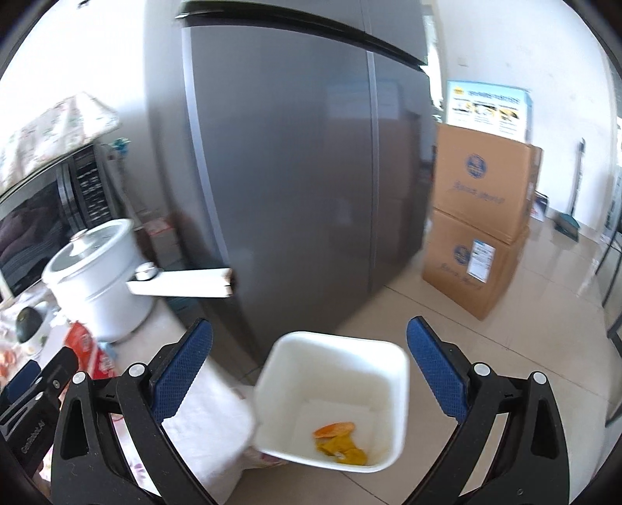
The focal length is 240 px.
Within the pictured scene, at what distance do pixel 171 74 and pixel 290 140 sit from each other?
0.823ft

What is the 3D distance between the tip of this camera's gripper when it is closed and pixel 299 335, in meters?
0.301

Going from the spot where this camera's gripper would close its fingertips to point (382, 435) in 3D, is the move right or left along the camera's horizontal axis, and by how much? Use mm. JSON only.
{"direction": "right", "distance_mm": 135}

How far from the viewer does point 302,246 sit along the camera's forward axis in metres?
0.481

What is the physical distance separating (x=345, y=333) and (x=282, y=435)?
386 mm

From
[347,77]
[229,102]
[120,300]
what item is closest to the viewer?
[229,102]

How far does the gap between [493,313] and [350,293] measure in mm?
582

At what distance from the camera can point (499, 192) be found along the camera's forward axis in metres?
0.513

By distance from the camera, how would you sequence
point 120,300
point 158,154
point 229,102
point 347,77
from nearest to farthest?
1. point 229,102
2. point 120,300
3. point 347,77
4. point 158,154

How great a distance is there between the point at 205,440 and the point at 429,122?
1042mm

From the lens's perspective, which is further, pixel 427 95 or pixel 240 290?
pixel 427 95

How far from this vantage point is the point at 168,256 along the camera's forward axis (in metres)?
0.722

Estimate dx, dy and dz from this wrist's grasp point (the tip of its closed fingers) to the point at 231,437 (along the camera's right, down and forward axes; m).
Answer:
(-0.096, 0.185, 0.084)

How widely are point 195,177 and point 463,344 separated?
2.732 ft

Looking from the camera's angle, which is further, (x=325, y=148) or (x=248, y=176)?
(x=325, y=148)

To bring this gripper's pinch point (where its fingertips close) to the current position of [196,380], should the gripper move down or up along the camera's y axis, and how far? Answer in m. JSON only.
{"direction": "down", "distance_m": 0.147}

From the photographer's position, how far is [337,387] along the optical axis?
0.471 metres

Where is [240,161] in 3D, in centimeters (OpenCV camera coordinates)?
(-10.5, -13.6, 32.6)

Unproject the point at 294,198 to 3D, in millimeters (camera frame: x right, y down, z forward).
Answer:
(-31, -100, 422)

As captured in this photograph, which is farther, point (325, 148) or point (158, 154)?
point (158, 154)

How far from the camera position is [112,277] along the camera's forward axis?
30.5 centimetres

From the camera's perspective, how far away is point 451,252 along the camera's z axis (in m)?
0.734

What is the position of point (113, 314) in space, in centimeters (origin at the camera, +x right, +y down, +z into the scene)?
(-35.6, 10.9, 31.1)

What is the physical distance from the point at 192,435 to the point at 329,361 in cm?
28.6

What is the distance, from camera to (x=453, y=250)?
72.9 centimetres

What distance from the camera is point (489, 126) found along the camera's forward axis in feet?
1.519

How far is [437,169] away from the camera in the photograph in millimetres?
688
